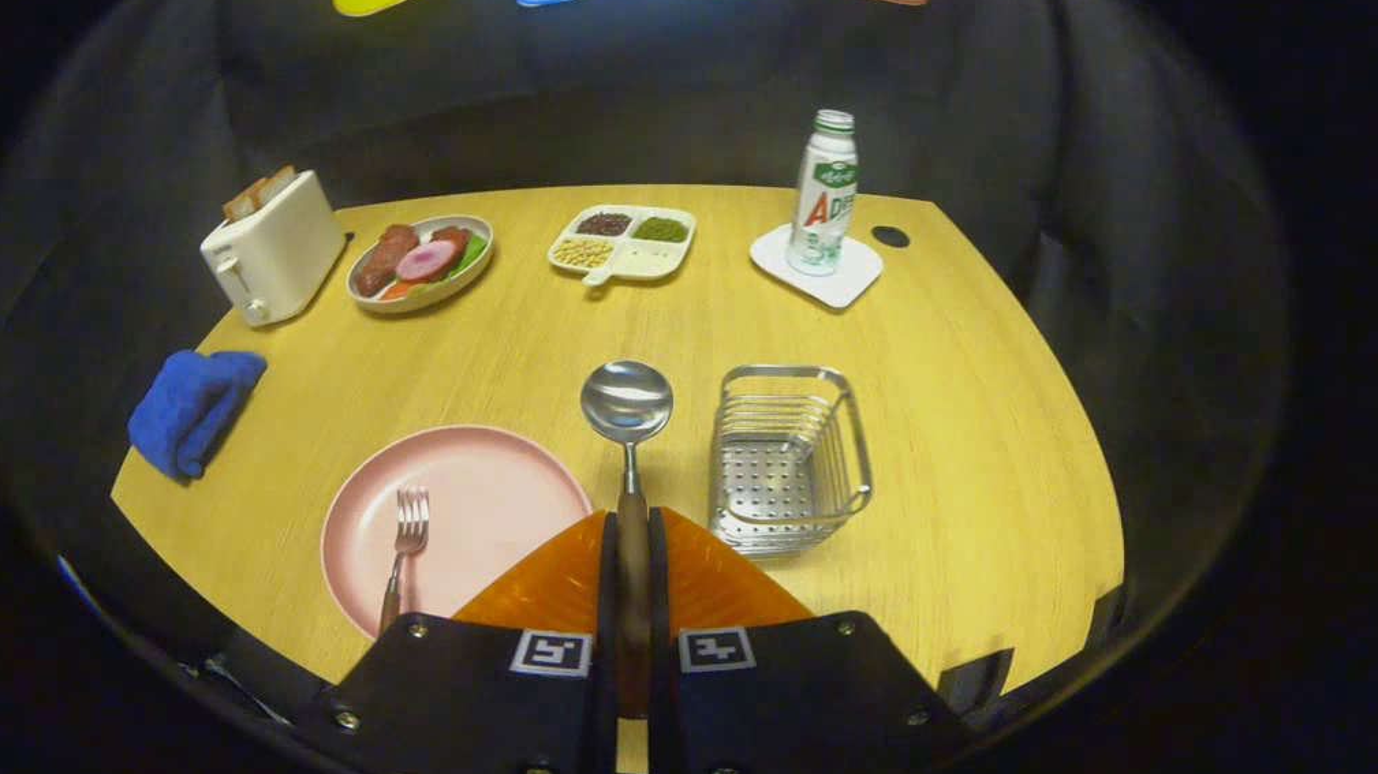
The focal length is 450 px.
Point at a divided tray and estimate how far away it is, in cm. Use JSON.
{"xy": [623, 242], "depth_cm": 53.2}
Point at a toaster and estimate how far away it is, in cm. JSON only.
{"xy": [273, 246], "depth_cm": 41.6}
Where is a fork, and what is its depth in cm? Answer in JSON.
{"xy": [411, 527], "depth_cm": 26.8}
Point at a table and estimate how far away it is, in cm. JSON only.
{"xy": [981, 442], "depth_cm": 27.8}
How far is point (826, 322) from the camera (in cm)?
40.9
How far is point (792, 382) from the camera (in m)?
0.348
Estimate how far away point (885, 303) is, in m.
0.422
